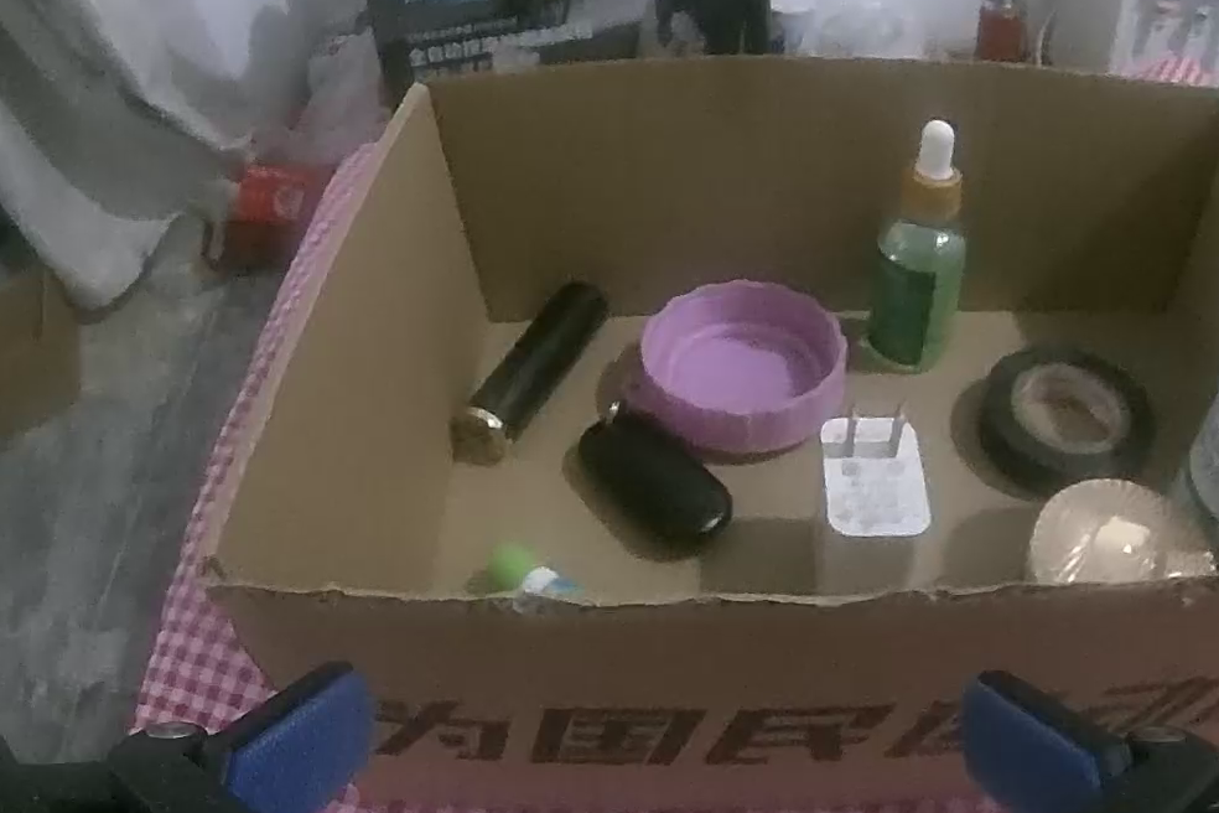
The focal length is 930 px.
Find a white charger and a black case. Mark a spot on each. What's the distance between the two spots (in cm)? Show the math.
White charger: at (872, 476), depth ≈ 24.7 cm
Black case: at (653, 488), depth ≈ 29.3 cm
Offset in the image plane ≈ 6.0 cm
Depth offset = 29.3 - 24.7 = 4.6 cm
Distance = sqrt(offset in the image plane^2 + depth offset^2) = sqrt(6.0^2 + 4.6^2) = 7.6 cm
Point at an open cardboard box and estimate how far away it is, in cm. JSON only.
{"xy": [851, 709], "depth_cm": 18.0}
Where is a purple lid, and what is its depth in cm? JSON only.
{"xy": [742, 368], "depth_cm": 33.7}
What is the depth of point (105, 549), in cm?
87.9
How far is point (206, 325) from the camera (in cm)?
111.8
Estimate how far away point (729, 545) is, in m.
0.290
